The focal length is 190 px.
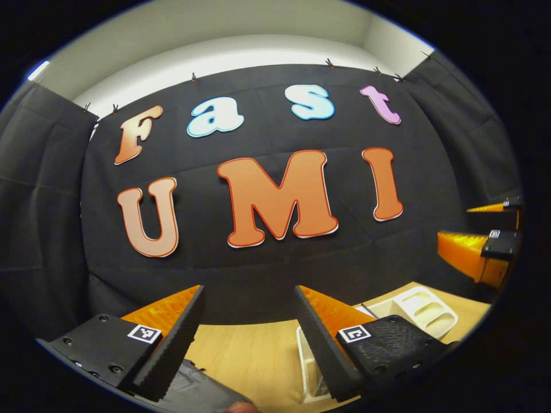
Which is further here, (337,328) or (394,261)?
(394,261)

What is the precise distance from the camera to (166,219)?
0.587 meters

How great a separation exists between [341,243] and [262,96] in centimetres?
73.0

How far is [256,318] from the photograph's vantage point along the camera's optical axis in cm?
60.9

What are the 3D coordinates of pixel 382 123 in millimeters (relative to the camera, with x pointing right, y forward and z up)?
(518, 668, 434)

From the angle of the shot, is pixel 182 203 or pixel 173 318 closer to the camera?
pixel 173 318

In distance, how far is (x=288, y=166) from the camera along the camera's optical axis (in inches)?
24.52

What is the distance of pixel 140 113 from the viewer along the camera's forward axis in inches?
23.80

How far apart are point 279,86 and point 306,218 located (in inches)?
25.84

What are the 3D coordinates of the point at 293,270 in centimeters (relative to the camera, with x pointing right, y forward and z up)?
(7.0, 61.8, -25.7)

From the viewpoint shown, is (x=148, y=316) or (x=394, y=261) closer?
(x=148, y=316)

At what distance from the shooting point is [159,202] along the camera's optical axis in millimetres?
588

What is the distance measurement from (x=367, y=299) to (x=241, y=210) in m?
0.682

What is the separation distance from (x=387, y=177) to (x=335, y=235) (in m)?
0.343

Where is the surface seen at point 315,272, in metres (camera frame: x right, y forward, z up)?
(0.155, 0.623, -0.272)

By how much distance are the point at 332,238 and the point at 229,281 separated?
1.328 feet

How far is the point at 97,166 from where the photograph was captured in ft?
1.883

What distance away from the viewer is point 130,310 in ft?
1.838

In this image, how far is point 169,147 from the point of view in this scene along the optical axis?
605 millimetres

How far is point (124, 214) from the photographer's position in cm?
57.7

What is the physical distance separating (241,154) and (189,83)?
1.812ft
